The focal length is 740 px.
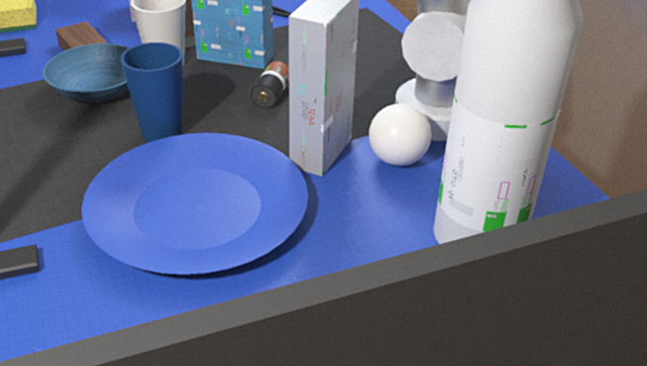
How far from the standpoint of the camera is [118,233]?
69.9cm

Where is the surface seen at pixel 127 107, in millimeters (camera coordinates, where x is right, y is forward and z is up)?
(-241, 900, 93)

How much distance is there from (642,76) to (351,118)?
0.454 metres

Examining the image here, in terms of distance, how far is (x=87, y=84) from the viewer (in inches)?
36.84

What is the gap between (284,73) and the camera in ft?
3.019

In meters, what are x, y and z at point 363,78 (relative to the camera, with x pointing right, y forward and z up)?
(0.053, 0.969, 0.137)

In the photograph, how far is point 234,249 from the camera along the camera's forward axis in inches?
27.05

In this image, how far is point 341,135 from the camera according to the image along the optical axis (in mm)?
819

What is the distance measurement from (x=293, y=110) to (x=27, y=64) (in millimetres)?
439

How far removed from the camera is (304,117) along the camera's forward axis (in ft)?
2.499

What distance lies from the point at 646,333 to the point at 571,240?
0.554 feet

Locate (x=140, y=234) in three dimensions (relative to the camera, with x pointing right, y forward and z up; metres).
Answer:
(-0.178, 0.708, -0.050)

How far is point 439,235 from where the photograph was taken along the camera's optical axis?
71.3 centimetres

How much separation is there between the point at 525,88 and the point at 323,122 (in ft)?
0.769

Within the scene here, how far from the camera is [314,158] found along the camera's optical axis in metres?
0.787

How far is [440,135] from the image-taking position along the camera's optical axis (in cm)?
84.6
